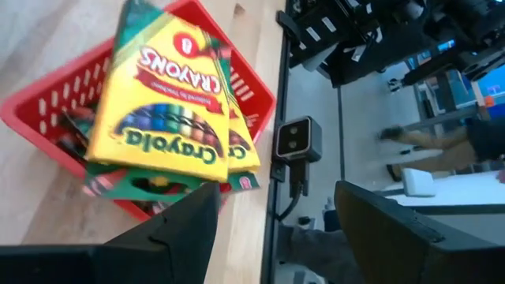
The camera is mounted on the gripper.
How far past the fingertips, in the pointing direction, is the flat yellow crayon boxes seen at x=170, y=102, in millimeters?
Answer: The axial distance from the jaws to the flat yellow crayon boxes seen at x=170, y=102 is 45 mm.
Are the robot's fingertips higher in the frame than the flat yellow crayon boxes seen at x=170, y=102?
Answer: No.
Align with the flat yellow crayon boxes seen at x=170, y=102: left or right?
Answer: Aligning the TCP with the flat yellow crayon boxes seen at x=170, y=102 requires a shift to the left.
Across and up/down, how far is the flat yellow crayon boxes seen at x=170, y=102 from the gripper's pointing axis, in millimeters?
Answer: In the gripper's frame, pointing the fingers straight at the flat yellow crayon boxes seen at x=170, y=102 calls for a shift of 57 mm to the left and 29 mm up.
